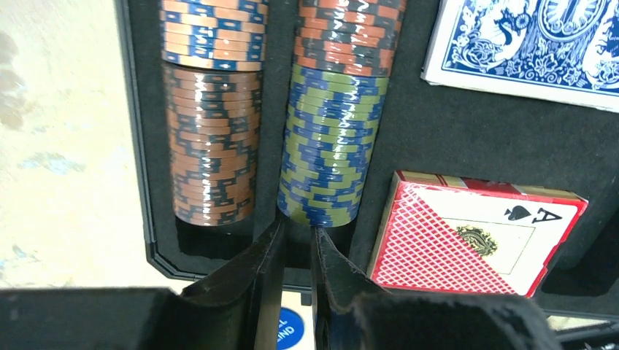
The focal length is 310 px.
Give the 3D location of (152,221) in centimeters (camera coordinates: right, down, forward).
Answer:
(-8.2, 2.2, 15.9)

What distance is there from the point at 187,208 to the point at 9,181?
0.167m

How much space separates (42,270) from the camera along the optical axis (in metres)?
0.244

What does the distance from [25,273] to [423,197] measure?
0.995 feet

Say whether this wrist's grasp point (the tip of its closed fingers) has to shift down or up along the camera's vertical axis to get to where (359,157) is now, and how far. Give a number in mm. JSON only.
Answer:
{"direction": "up", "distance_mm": 32}

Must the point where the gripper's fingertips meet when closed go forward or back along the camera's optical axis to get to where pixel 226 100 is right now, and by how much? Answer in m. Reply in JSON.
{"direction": "back", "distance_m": 0.030}

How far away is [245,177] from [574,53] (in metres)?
0.139

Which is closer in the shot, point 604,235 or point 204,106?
point 204,106

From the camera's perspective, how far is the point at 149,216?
0.157 metres

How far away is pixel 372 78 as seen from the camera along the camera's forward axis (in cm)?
11.6

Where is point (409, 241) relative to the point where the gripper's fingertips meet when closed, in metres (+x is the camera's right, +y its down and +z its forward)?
(0.055, 0.007, 0.005)

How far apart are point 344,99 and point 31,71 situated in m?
0.185

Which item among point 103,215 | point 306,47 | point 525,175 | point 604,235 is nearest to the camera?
point 306,47

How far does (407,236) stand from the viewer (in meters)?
0.152

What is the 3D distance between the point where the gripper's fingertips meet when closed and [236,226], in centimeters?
4.0

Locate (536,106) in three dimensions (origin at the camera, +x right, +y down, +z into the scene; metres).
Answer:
(0.092, -0.029, 0.128)

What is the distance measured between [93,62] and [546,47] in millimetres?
220

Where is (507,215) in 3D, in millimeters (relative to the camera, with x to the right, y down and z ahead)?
(91, 18, 146)

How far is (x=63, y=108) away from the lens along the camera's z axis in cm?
18.6

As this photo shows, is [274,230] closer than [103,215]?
Yes

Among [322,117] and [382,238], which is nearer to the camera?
[322,117]

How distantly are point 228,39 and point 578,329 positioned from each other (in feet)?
1.192

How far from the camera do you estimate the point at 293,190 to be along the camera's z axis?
135 millimetres

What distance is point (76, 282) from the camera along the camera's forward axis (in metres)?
0.250

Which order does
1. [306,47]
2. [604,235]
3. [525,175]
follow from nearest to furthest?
[306,47] < [525,175] < [604,235]

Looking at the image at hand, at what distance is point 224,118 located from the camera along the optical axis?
12.1 cm

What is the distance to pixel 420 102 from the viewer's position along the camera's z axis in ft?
0.418
